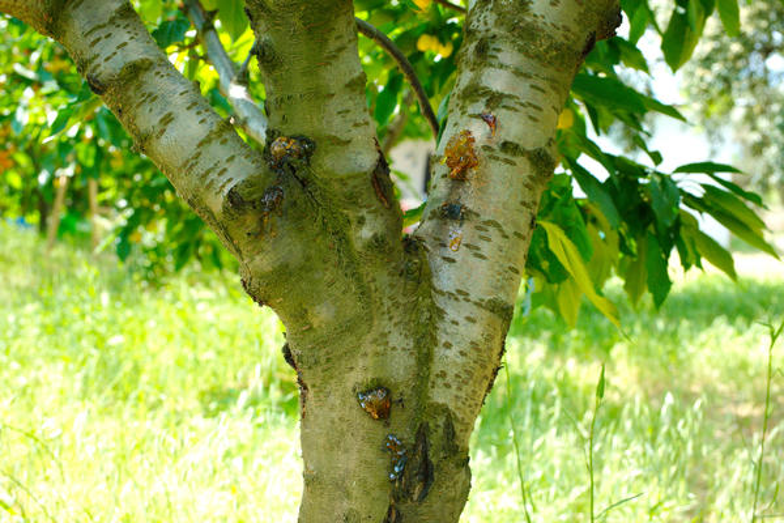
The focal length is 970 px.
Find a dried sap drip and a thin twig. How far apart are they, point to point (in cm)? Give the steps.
Dried sap drip: at (460, 154), depth: about 98.6 cm
Thin twig: at (403, 68), depth: about 115.9 cm
Offset in the image plane: about 13.5 cm
Depth offset = 115.9 - 98.6 = 17.3 cm
Straight-line distance = sqrt(offset in the image plane^2 + depth offset^2) = sqrt(13.5^2 + 17.3^2) = 21.9 cm
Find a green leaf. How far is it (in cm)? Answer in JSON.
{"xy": [618, 96], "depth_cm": 109.7}
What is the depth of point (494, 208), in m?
0.97
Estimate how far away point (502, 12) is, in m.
1.01
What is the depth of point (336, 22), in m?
0.93
